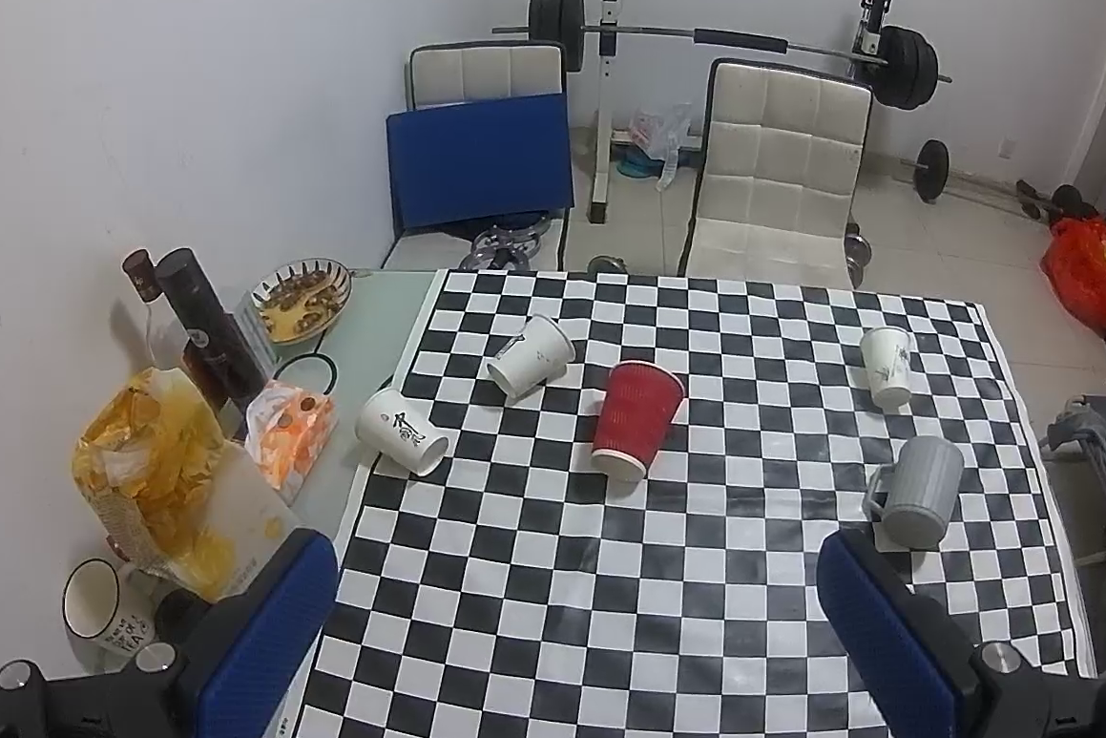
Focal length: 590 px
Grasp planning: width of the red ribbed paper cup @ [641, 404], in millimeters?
I'd say 74 mm.
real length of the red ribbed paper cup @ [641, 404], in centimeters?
I'd say 12.6 cm.
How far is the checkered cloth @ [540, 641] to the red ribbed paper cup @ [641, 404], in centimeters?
roughly 26.5 cm
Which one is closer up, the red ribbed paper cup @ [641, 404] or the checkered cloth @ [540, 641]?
Should be the checkered cloth.
